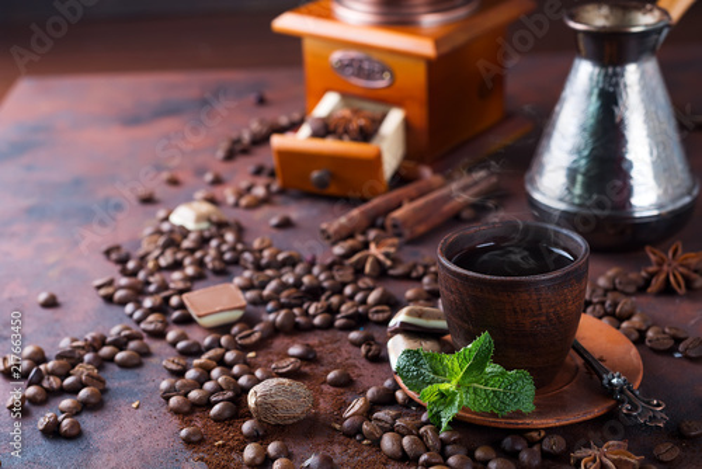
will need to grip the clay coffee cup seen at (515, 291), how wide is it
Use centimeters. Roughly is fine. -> 7
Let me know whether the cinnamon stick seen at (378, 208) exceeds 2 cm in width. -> no
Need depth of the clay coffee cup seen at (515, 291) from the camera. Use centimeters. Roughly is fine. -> 52
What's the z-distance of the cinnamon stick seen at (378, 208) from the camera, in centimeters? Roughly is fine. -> 74
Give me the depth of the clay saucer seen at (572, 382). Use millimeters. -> 557
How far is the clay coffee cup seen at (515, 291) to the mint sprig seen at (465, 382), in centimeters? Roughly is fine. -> 4
